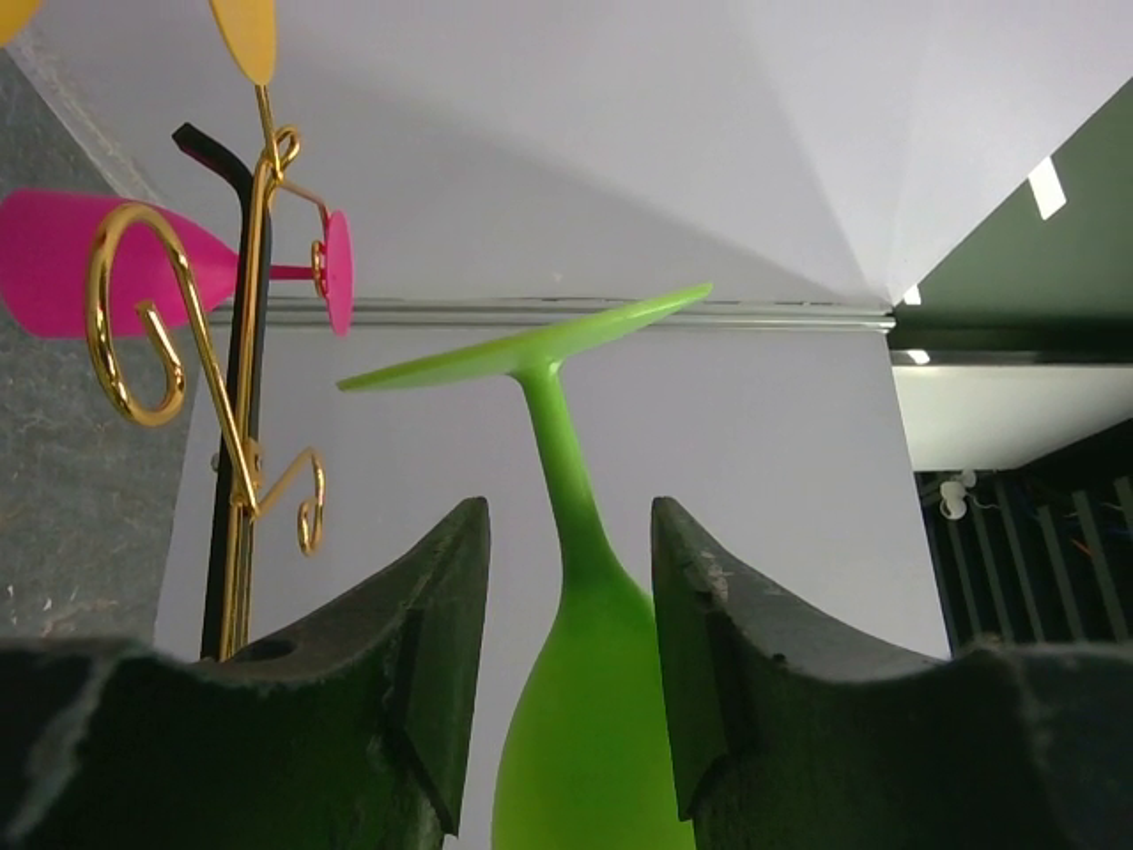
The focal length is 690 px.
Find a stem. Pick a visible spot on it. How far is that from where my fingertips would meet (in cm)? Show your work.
Where the fingertips would meet: pixel (566, 513), depth ≈ 14.9 cm
Stem: pixel (588, 556), depth ≈ 14.0 cm
Forward = object depth - fingertip depth = 14.0 - 14.9 = -0.9 cm
Right of the fingertips ≈ 0.5 cm
Down from the fingertips ≈ 0.8 cm
Distance = √(forward² + right² + down²) = √((-0.9)² + 0.5² + 0.8²) = 1.3 cm
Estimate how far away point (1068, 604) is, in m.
2.08
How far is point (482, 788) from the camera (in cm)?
75.5
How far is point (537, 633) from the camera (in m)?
0.82
